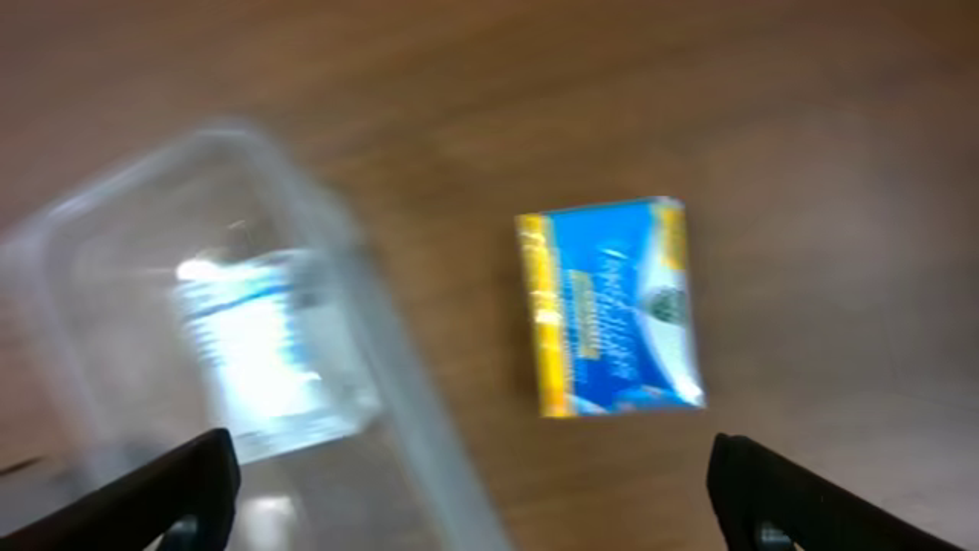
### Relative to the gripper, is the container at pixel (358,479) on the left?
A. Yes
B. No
A. Yes

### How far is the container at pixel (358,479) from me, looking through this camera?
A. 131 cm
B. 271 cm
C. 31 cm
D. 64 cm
C. 31 cm

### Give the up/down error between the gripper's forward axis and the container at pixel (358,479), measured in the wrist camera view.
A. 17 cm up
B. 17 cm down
B. 17 cm down

